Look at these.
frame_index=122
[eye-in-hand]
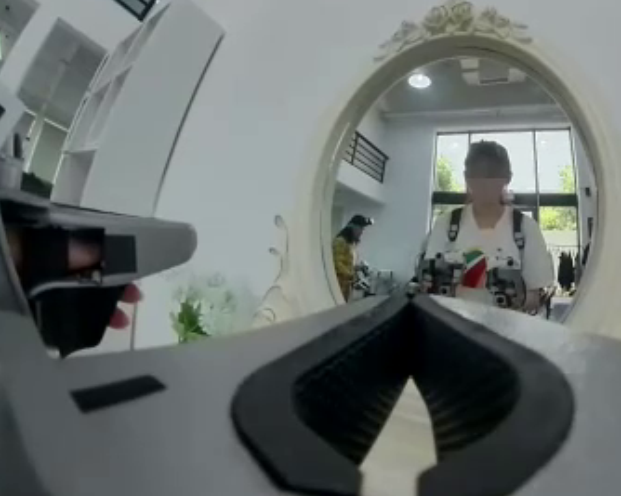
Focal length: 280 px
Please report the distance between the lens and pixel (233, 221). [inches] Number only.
27
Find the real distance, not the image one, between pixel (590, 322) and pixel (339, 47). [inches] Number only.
28
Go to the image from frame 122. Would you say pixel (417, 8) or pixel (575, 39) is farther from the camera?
pixel (417, 8)
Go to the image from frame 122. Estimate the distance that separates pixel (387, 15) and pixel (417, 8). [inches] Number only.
3
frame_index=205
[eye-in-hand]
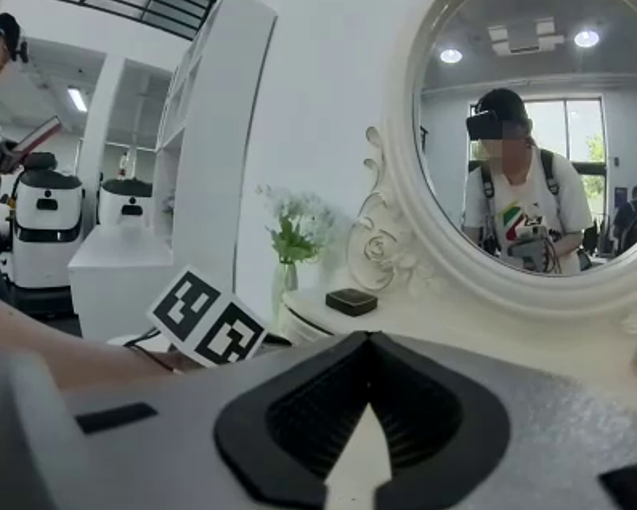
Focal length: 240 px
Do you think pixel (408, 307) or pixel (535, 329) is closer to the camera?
pixel (535, 329)
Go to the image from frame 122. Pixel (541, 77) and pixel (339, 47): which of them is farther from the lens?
pixel (339, 47)
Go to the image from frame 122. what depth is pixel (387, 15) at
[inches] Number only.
19
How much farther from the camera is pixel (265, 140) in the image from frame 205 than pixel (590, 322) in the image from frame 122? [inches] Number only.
22
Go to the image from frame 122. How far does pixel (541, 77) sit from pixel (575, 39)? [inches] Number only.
4
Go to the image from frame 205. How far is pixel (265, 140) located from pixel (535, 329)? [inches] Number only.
35
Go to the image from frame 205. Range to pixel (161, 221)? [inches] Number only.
52
